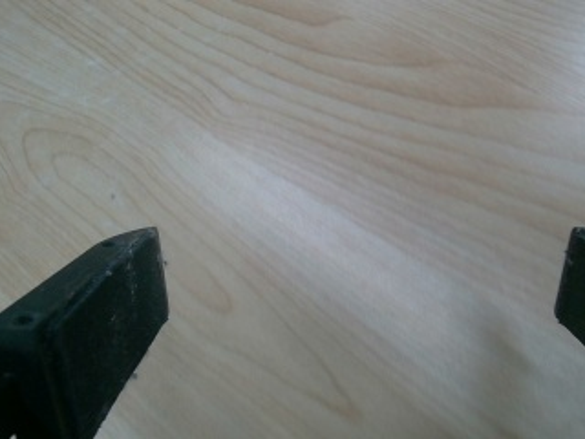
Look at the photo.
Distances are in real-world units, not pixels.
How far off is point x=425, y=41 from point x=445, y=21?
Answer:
16mm
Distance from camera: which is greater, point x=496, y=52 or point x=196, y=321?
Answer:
Point x=496, y=52
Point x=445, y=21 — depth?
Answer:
171mm
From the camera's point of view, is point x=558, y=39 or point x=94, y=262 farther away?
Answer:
Point x=558, y=39
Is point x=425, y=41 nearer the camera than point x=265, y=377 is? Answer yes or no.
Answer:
No
